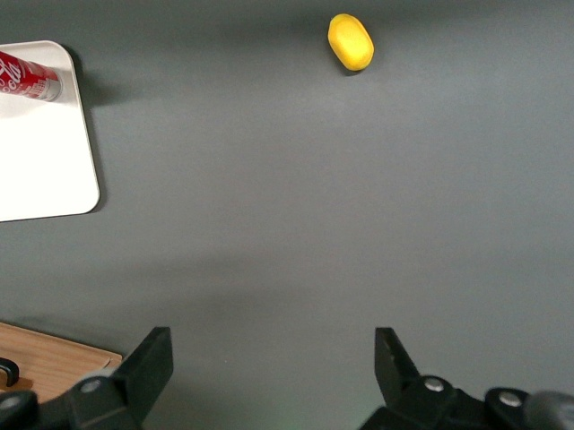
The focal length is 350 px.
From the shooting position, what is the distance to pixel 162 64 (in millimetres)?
540

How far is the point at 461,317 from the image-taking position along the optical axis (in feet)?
2.04

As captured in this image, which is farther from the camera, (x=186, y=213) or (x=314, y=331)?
(x=314, y=331)

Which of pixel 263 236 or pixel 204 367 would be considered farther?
pixel 204 367

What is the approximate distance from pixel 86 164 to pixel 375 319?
564 mm

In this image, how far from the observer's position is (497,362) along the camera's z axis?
64.0 cm

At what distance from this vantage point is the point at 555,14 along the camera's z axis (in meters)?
0.53

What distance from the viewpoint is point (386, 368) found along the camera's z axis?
0.12 metres

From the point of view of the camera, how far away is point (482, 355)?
2.091 ft

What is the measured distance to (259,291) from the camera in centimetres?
61.1

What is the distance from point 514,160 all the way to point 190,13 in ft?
1.88

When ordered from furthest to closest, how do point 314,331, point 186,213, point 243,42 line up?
point 314,331 > point 186,213 > point 243,42

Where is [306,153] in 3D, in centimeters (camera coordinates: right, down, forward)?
(2.5, -10.1, 56.7)

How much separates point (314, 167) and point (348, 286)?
0.715ft

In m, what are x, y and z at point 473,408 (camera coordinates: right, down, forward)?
(0.049, 0.053, 0.093)

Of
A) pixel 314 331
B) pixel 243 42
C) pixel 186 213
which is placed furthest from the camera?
pixel 314 331

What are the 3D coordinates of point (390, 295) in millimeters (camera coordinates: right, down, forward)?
(177, 142, 614)

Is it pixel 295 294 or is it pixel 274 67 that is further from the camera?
pixel 295 294

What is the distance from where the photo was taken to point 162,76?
54.3 centimetres

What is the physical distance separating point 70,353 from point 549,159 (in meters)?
0.88

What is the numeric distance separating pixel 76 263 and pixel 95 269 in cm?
3.4

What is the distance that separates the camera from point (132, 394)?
0.11m

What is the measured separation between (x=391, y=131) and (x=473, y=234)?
23.0 centimetres
